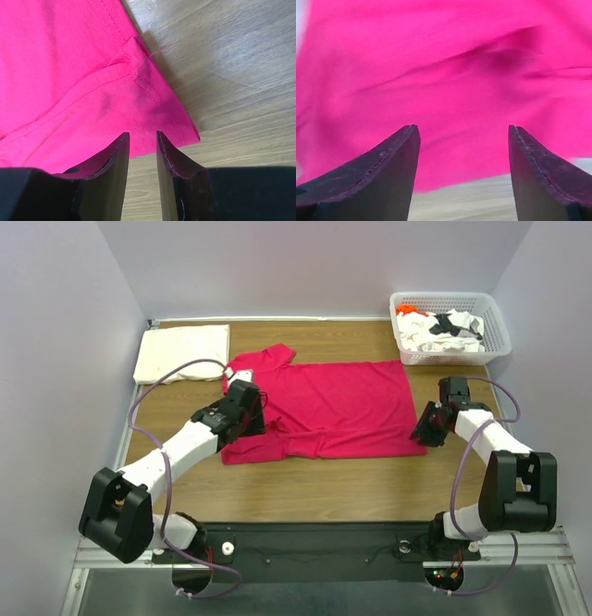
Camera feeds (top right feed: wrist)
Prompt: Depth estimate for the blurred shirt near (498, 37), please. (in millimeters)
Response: 220 mm

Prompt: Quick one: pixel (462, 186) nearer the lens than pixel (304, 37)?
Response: no

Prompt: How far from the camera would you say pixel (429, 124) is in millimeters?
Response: 235 mm

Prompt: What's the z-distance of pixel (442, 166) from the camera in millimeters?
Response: 245 mm

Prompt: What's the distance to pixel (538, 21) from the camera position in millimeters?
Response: 225 mm

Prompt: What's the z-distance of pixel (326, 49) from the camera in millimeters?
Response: 218 mm

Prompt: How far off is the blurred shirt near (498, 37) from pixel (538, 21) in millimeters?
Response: 35 mm

